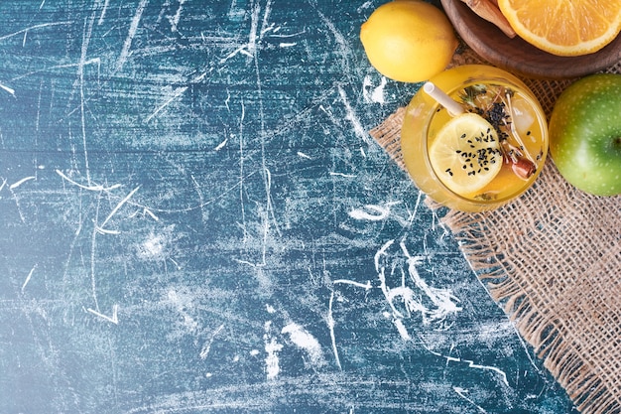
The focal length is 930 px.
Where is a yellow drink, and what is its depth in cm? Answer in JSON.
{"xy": [503, 119], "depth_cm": 56.4}
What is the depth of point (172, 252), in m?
0.656
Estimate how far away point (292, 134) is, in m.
0.648
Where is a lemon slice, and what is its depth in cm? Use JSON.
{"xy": [466, 154], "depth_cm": 55.5}
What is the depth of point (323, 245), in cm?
65.1
